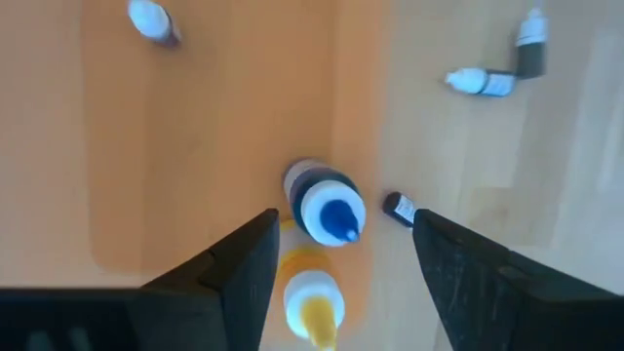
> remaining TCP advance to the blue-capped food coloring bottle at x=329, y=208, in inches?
0.9 inches
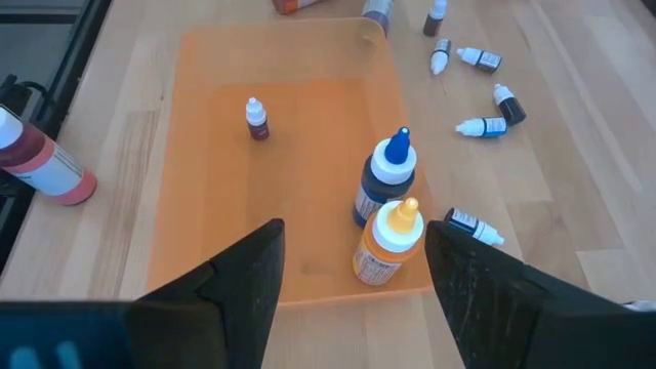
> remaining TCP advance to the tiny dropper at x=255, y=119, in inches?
8.0 inches
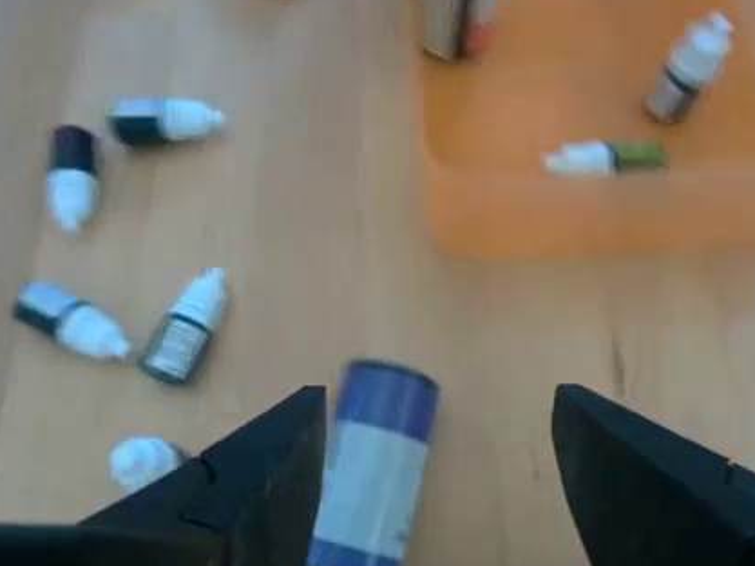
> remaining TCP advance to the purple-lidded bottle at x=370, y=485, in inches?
2.1 inches
